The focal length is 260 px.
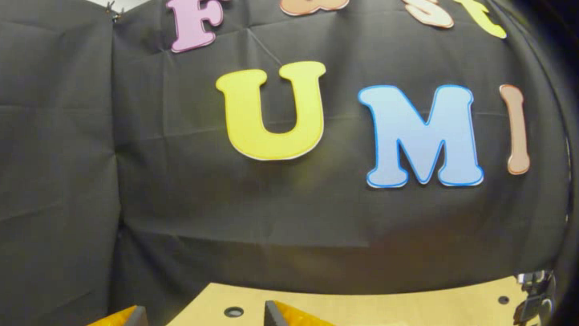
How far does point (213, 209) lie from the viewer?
2.612 ft

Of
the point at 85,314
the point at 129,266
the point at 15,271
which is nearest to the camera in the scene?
the point at 15,271

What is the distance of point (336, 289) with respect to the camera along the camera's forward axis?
0.751m

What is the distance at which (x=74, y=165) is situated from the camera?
66.4cm

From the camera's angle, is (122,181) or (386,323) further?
(122,181)

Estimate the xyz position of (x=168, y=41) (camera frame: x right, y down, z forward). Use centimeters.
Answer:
(-41.5, -55.5, 81.7)

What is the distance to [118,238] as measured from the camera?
82.4cm

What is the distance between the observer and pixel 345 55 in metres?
0.741

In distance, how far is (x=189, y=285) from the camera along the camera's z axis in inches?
31.74

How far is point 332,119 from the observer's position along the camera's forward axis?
2.484 ft

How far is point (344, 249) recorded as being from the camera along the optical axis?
2.471 ft

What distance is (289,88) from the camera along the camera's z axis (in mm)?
774

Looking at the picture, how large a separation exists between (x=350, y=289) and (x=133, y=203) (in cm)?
88.2

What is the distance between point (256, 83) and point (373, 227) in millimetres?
614

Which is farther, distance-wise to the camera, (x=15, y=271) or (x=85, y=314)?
(x=85, y=314)

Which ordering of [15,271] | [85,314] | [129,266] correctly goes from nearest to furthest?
[15,271], [85,314], [129,266]

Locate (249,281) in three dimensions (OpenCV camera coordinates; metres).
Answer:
(-0.114, 0.451, 0.777)

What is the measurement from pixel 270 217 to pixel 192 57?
2.234ft

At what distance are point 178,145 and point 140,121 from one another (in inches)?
8.37

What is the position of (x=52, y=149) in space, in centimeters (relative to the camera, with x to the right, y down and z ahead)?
(-75.5, -7.7, 57.3)

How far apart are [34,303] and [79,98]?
0.882 metres

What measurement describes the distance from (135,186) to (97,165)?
186 millimetres
